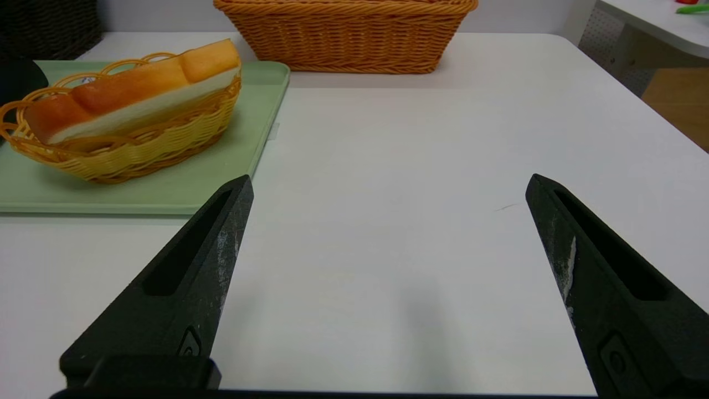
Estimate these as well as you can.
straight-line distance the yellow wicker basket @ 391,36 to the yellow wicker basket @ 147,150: 0.28 meters
